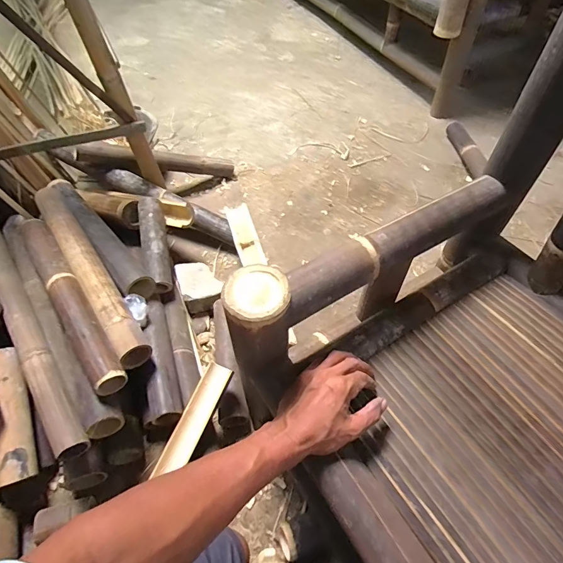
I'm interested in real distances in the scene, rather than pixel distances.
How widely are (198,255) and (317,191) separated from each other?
0.477 metres

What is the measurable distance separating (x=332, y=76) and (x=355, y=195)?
2.880 feet

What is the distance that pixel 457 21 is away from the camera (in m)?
1.265

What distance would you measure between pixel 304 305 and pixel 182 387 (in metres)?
0.430

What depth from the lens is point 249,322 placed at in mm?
414

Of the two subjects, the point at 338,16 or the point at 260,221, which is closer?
the point at 260,221

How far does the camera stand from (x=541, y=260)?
1.975 feet

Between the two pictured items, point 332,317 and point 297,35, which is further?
point 297,35

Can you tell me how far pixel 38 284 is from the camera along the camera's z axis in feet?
2.659

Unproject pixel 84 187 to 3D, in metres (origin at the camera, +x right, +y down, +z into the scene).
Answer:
(-0.691, -0.330, 1.332)

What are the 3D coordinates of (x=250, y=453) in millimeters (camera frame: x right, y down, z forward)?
(-33, 185, 408)

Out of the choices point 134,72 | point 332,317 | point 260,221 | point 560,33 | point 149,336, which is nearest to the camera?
point 560,33

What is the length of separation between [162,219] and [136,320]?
292mm

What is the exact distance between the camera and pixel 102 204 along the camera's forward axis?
1027mm

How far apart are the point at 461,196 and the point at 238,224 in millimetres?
632

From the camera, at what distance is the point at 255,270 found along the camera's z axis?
1.457 ft

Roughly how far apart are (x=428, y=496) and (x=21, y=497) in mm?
709

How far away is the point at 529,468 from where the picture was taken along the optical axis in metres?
0.469

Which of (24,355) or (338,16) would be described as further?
(338,16)

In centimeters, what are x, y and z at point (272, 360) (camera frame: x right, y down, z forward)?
(-1.2, 10.7, 51.4)

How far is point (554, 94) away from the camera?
47.9 cm

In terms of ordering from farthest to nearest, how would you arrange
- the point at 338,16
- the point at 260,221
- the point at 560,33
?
the point at 338,16 > the point at 260,221 > the point at 560,33

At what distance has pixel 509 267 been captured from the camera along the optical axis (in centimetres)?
66.5
